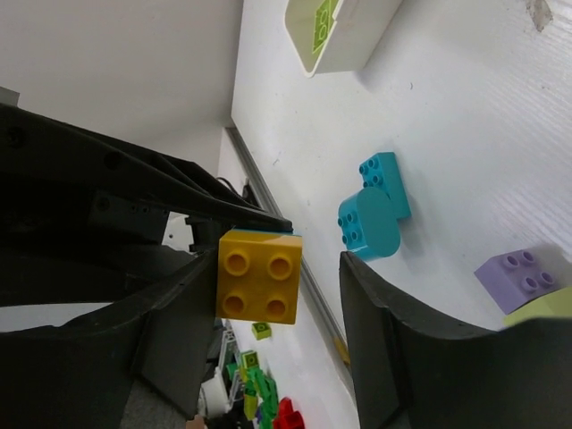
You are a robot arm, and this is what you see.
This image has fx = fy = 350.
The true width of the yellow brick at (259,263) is 1.2in.
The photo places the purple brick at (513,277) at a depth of 8.3in.
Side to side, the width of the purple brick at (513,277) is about 1.4in.
